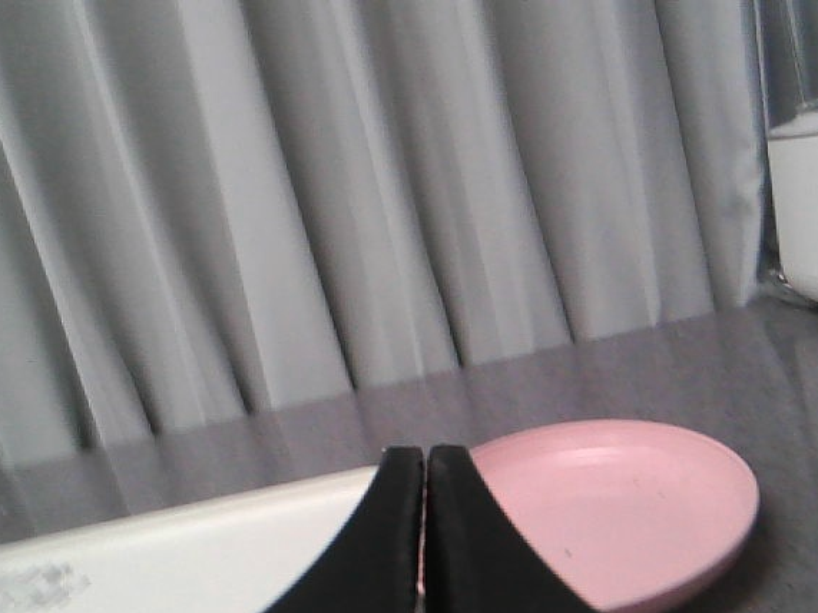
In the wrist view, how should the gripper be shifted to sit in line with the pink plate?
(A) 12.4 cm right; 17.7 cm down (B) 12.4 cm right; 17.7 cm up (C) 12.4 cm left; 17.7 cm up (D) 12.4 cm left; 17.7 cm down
A
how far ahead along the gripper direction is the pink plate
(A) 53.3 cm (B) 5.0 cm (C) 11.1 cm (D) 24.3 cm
D
